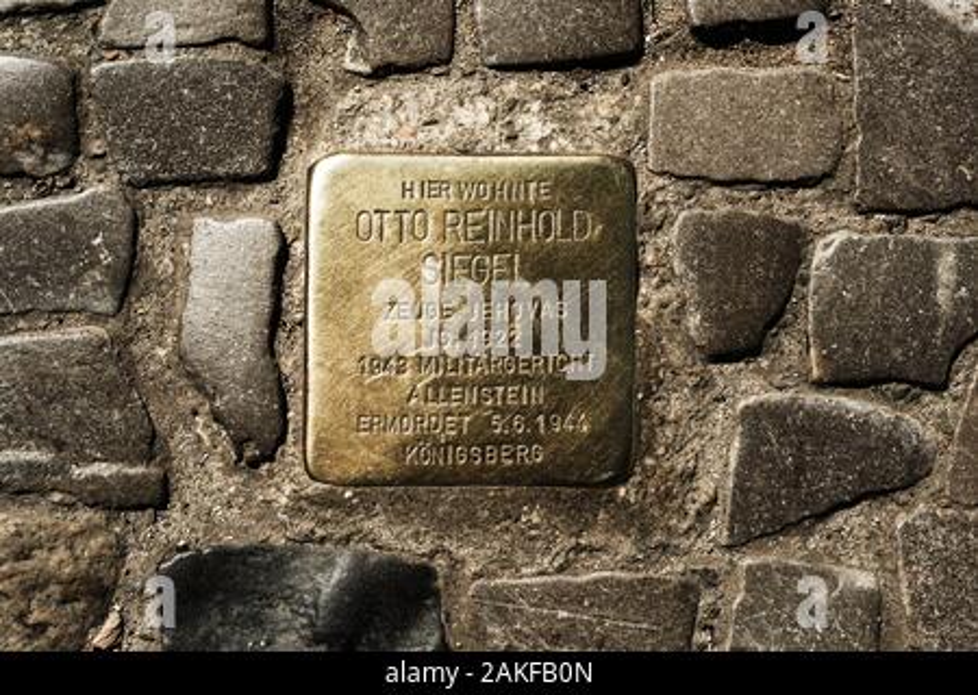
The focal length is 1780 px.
The engraved stone marker has a depth from the camera of 52.4 cm.
The vector from the dark gray stone near 303,602 to the engraved stone marker near 472,320 has a length of 9.7 cm.
The estimate for the length of the dark gray stone near 303,602 is 7.7 cm.
